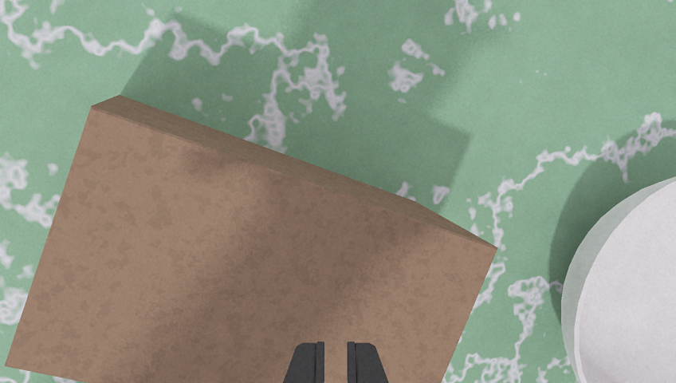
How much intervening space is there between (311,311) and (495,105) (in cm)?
17.0

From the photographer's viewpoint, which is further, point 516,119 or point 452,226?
point 516,119

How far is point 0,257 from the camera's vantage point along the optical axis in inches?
10.52

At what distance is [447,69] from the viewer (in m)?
0.307

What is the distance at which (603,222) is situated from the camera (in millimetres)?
309

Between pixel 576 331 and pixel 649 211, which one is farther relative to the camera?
pixel 649 211

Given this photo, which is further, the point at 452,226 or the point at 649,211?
the point at 649,211

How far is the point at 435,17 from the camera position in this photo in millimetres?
299

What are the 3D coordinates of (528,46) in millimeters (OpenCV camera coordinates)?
(107, -81, 317)

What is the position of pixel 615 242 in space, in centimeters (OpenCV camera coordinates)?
(17.4, 3.2, 35.5)

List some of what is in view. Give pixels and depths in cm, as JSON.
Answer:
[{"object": "box", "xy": [234, 263], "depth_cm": 20.5}, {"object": "bowl", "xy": [625, 293], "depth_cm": 36.6}]

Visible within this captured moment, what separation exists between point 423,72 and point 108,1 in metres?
0.159

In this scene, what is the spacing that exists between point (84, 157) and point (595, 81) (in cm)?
28.1

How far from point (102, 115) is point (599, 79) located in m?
0.277

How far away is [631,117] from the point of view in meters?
0.344

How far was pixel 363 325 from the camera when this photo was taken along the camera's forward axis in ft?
0.735

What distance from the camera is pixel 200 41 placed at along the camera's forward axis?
27.1cm

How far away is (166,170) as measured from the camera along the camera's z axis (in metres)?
0.192
